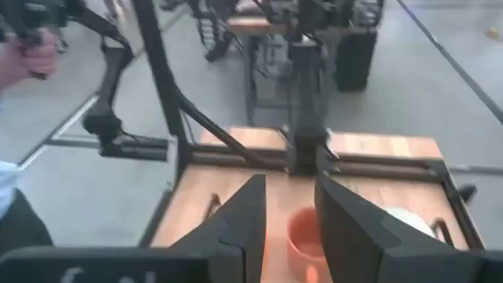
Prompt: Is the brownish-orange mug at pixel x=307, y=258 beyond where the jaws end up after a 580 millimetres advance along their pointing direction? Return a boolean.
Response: False

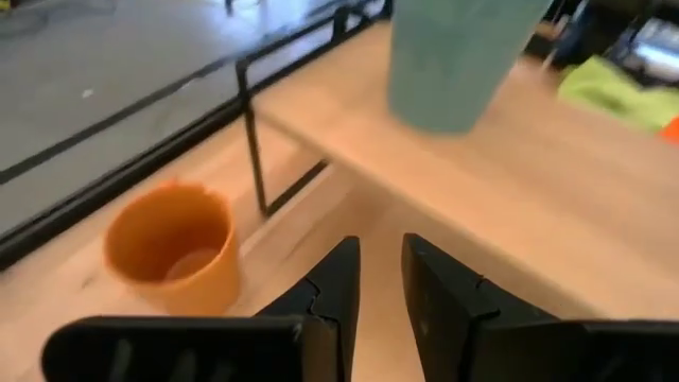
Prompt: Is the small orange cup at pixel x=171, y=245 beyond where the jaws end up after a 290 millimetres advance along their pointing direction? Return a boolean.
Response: False

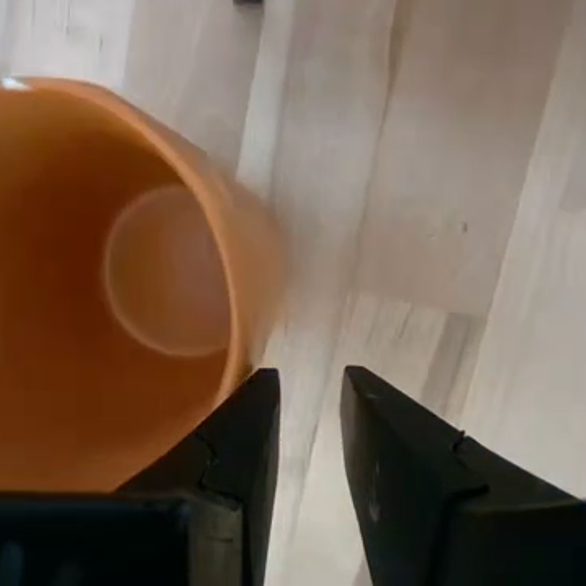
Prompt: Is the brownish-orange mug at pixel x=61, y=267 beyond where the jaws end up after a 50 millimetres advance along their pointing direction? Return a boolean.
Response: True

